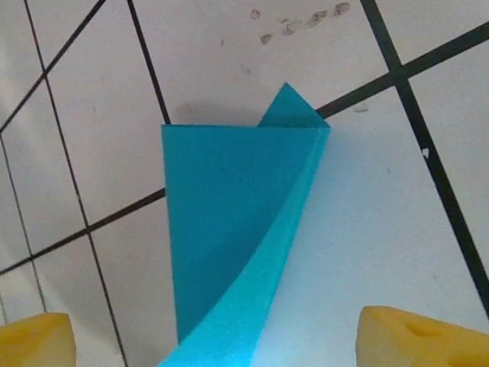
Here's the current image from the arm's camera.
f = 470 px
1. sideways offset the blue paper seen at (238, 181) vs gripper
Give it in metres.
right 0.011 metres
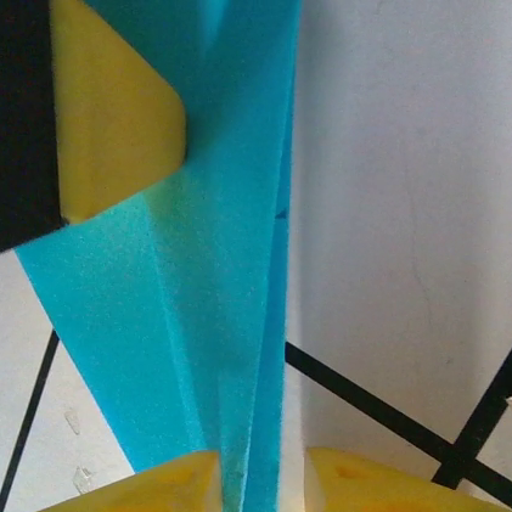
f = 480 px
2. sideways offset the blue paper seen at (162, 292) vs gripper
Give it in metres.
left 0.022 metres
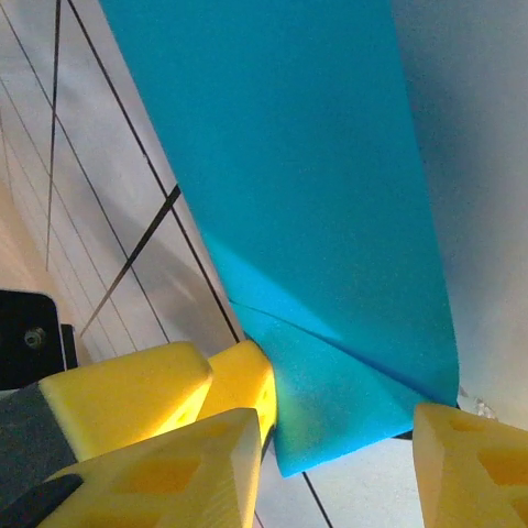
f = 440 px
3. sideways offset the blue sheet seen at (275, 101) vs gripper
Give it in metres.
left 0.013 metres
